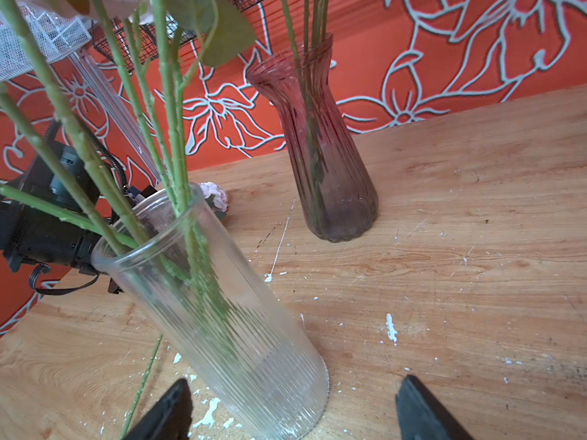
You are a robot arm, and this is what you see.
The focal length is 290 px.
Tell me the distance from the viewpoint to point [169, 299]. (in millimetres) 158 millimetres
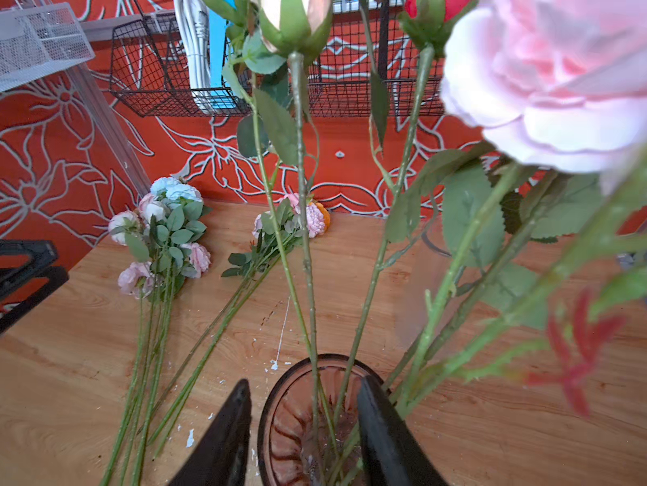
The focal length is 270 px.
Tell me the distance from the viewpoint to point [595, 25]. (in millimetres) 60 millimetres
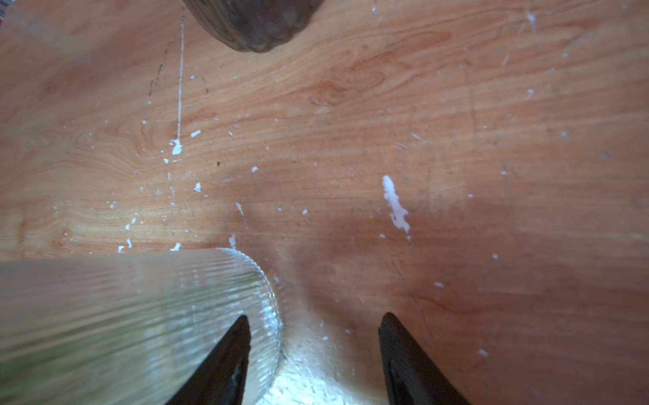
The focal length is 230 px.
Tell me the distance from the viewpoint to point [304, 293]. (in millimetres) 123 millimetres
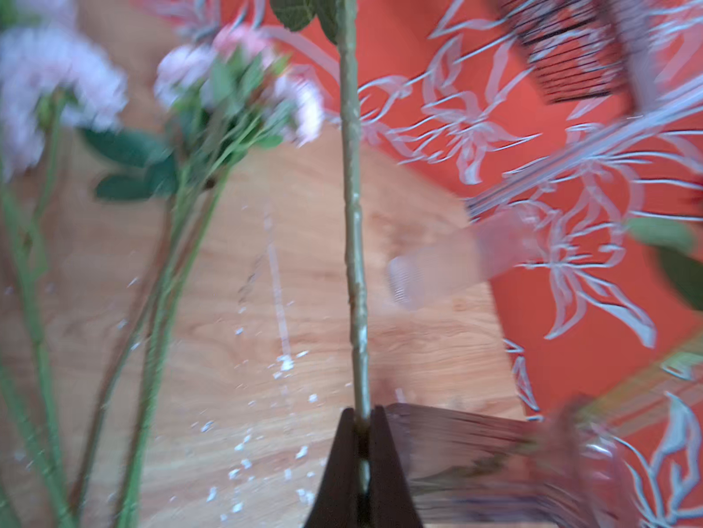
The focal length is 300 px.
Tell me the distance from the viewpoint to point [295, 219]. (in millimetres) 379 millimetres
